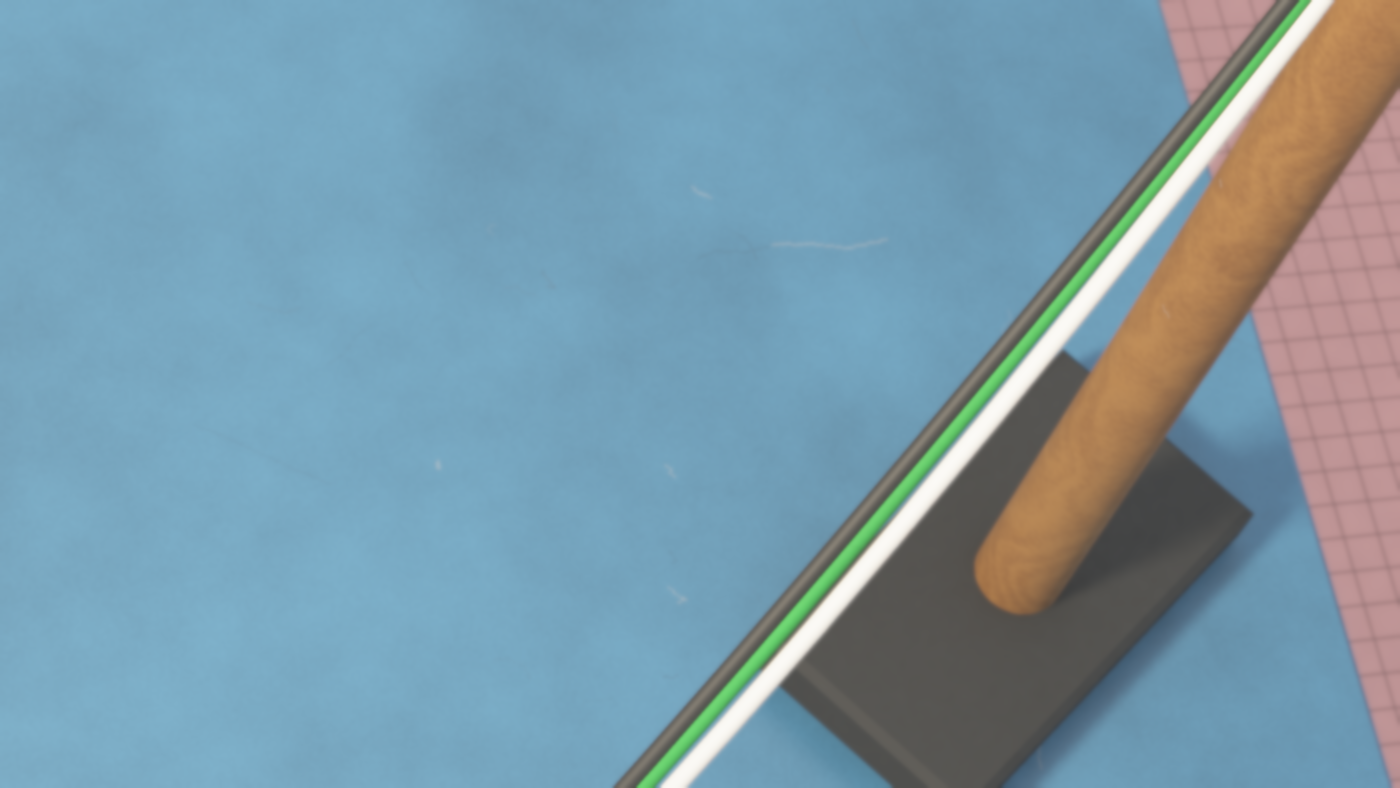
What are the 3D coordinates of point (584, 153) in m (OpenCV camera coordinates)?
(-0.026, -0.054, 1.068)

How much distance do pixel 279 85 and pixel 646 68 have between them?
86 mm

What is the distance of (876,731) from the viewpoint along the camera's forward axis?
99.9 centimetres

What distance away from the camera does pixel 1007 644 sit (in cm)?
101.5

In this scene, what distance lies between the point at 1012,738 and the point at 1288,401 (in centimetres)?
85.3

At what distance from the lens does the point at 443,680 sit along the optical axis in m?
0.998

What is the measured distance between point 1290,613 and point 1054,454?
107 mm

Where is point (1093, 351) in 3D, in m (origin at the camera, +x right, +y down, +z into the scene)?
(0.089, -0.010, 1.074)

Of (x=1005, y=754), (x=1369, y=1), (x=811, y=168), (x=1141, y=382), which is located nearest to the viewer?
(x=1369, y=1)

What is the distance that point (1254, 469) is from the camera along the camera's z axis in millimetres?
1069

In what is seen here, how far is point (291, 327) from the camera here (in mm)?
1029

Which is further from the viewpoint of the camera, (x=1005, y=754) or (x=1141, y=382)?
(x=1005, y=754)

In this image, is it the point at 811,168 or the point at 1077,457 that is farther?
the point at 811,168

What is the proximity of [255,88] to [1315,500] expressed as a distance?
2.762 ft

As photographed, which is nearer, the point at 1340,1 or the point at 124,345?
the point at 1340,1

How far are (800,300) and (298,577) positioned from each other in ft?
0.451

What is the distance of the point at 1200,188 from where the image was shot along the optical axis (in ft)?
3.615

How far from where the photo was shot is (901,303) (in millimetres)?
1068

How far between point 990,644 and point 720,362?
0.091 m

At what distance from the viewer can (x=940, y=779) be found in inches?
39.22

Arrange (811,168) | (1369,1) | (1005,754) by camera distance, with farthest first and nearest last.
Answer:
(811,168), (1005,754), (1369,1)

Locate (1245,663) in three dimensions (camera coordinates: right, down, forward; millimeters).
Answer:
(121, 60, 1044)

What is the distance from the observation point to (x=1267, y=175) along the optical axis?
864 millimetres
